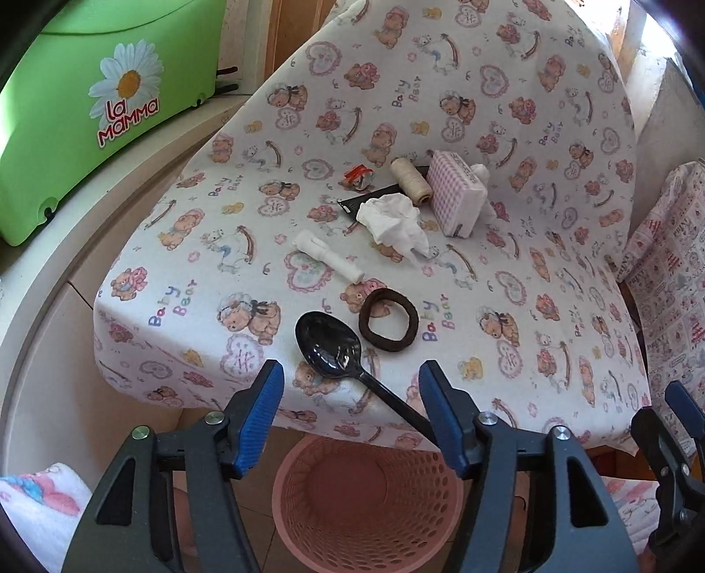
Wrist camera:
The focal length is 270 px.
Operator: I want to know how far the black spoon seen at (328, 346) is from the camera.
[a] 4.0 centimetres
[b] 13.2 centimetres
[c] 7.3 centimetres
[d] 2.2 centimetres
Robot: b
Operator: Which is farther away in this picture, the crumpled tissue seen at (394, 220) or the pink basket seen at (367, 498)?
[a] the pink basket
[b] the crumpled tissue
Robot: a
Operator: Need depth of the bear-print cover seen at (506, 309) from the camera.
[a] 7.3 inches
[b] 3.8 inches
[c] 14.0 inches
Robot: a
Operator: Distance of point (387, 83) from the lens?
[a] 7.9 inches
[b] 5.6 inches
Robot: a
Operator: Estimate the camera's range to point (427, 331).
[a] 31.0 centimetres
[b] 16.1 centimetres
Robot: b
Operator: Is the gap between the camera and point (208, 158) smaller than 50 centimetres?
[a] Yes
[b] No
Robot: a
